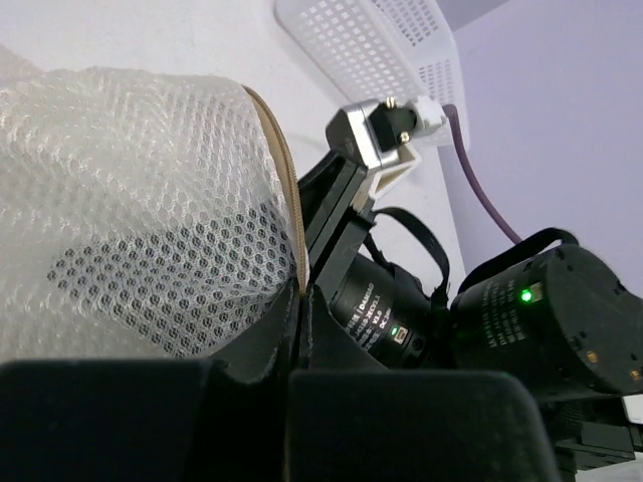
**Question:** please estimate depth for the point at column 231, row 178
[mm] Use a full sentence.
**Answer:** In this image, the depth of the point at column 231, row 178 is roughly 166 mm.

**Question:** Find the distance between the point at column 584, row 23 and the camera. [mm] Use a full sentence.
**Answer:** Relative to the camera, the point at column 584, row 23 sits at a depth of 684 mm.

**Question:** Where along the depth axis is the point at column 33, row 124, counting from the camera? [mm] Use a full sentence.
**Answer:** The point at column 33, row 124 has a depth from the camera of 175 mm.

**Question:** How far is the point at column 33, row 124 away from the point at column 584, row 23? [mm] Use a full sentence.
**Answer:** Going straight from the point at column 33, row 124 to the point at column 584, row 23 covers 850 mm.

